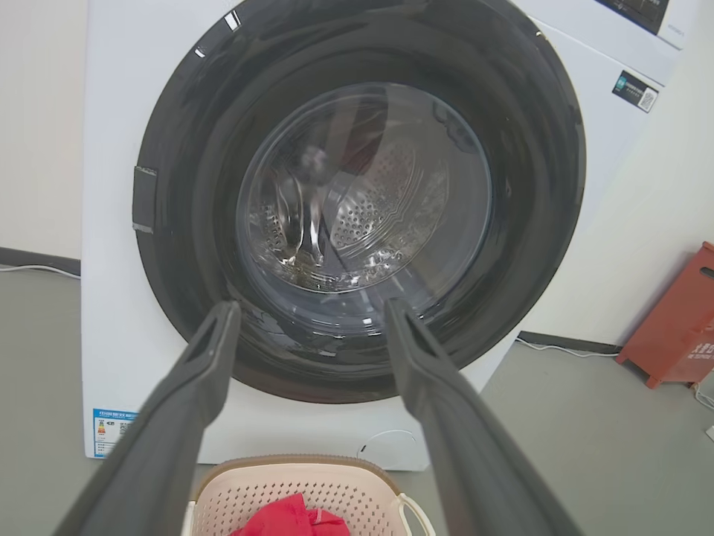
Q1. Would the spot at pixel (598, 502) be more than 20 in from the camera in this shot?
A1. Yep

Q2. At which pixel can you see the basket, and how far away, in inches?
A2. (302, 483), 18.9 in

